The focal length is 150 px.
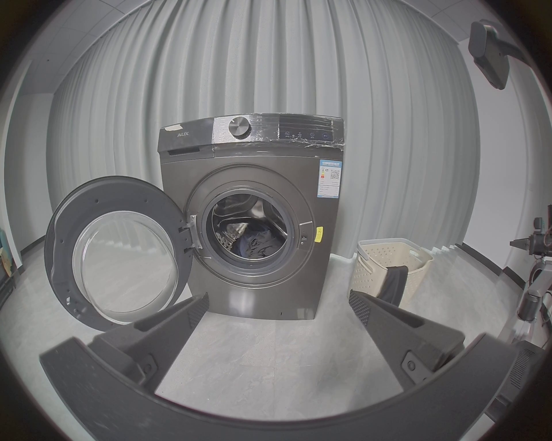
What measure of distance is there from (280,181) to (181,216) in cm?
32.9

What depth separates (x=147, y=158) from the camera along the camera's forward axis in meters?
0.857

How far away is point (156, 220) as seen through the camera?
1.165ft

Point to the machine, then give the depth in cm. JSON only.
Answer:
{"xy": [253, 212], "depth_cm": 76.9}

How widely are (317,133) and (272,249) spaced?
0.478 metres

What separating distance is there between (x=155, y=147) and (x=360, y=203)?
5.103 ft

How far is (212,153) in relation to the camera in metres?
0.396

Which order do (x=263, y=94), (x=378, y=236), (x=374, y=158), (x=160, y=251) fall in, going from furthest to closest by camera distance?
(x=378, y=236), (x=374, y=158), (x=263, y=94), (x=160, y=251)

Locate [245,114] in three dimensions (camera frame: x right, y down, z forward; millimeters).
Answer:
(-87, -299, 367)

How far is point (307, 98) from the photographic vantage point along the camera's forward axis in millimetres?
745

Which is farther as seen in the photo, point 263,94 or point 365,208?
point 365,208

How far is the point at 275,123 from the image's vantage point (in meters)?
0.366

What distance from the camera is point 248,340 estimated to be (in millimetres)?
542

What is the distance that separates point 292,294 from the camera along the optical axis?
56.6 cm

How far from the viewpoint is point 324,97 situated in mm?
775

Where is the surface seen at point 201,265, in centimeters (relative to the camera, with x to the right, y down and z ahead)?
(-29.3, 18.2, 53.7)

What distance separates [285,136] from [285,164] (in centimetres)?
7.6

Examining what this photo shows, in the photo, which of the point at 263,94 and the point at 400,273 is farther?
the point at 263,94
